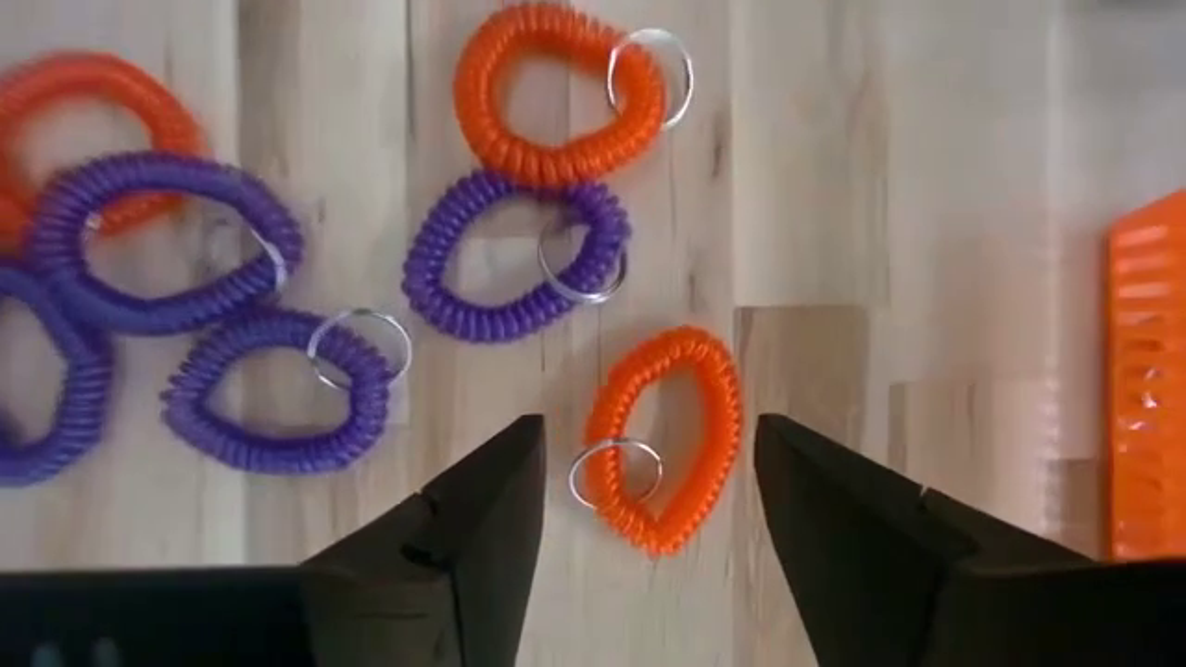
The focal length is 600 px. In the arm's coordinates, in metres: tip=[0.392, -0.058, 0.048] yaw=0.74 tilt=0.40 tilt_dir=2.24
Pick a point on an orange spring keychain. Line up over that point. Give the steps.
Orange spring keychain: at (662, 432)
Going straight down, the gripper lands at: (634, 415)
Error right in the picture ≈ 0.007 m
Error up in the picture ≈ -0.005 m
Picture right, in the arm's axes = (cos(yaw), sin(yaw)) = (cos(0.74), sin(0.74)) = (0.738, 0.674)
Picture up, in the arm's axes = (-sin(yaw), cos(yaw)) = (-0.674, 0.738)
Move = error right × picture right + error up × picture up = 0.007 × (0.738, 0.674) + (-0.005) × (-0.674, 0.738) = (0.009, 0.001) m
New position = tip + move = (0.392, -0.058) + (0.009, 0.001) = (0.401, -0.057) m
Distance to move = √(0.009² + 0.001²) = 0.009 m
Already lined up (within 0.02 m)? 0.009 < 0.02, so yes
